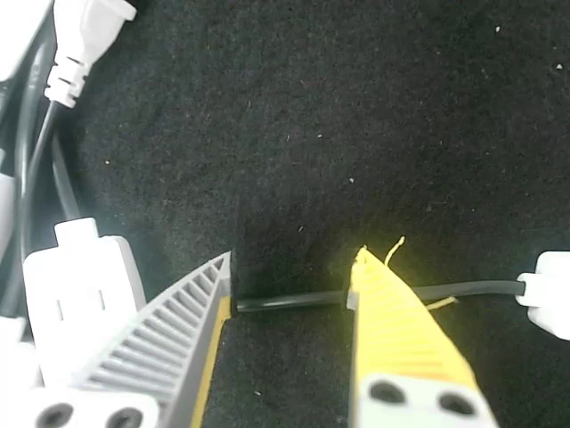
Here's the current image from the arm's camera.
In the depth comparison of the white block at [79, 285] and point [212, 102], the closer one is the white block at [79, 285].
